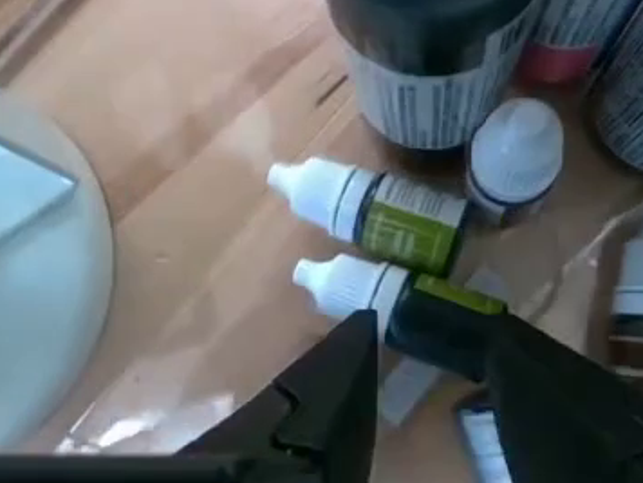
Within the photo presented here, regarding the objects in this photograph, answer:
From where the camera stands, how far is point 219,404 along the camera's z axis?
0.154 meters

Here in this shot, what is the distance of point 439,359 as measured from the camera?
0.129 m

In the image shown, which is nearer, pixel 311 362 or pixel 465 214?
pixel 311 362

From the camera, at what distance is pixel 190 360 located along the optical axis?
0.158 meters

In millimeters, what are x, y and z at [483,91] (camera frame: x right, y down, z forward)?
(31, -29, 111)

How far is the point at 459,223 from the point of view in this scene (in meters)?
0.132

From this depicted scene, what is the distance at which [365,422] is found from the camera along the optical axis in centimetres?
8.4

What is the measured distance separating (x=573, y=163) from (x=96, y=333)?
0.131 meters

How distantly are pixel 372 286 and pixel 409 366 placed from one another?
25 millimetres

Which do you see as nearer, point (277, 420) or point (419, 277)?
point (277, 420)

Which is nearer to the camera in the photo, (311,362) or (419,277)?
(311,362)

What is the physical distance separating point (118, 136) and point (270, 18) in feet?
0.180

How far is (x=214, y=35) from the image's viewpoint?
6.87 inches

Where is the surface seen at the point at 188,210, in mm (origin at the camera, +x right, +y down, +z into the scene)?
(-36, -8, 165)

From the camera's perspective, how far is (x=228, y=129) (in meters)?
0.168

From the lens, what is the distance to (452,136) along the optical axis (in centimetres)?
12.9

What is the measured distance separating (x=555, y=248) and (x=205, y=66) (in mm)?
110

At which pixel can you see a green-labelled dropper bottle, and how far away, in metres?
(412, 315), 0.128 metres
